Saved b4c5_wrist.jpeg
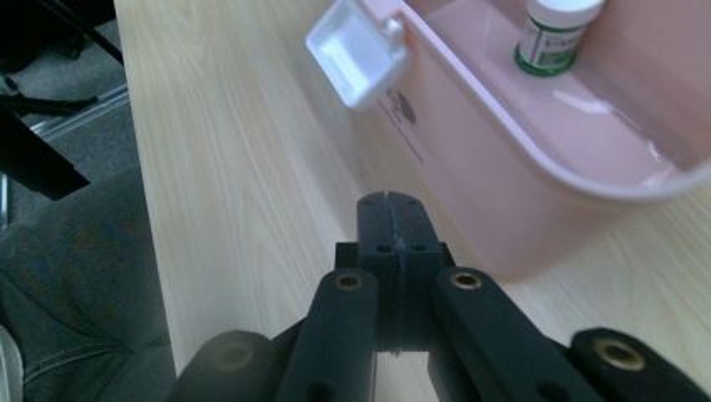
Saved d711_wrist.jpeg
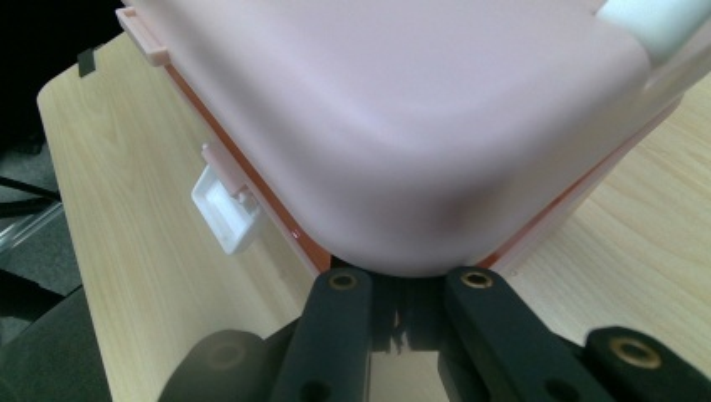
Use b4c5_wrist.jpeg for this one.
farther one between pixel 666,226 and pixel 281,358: pixel 666,226
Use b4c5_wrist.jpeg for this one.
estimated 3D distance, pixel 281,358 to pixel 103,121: 1434 millimeters
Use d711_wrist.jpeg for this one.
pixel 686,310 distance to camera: 207 millimeters
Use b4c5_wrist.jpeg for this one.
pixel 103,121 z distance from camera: 1198 millimeters
